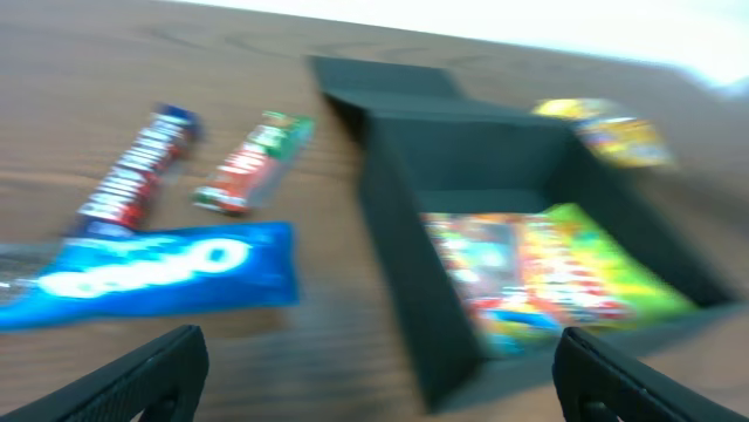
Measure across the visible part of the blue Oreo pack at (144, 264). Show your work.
Real size ≈ 4.5 cm
Edge pixels: (142, 233), (149, 316)
Size in pixels = sqrt((149 - 142)^2 + (316 - 233)^2) = 83 px
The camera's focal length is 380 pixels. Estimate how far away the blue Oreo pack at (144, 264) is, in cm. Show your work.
Depth = focal length * real size / size in pixels = 380 * 4.5 / 83 = 20.6 cm
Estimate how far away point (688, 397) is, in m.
0.060
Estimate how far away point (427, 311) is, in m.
0.211
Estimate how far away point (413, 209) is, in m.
0.221
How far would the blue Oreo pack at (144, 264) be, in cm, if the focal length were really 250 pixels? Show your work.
Depth = focal length * real size / size in pixels = 250 * 4.5 / 83 = 13.6 cm
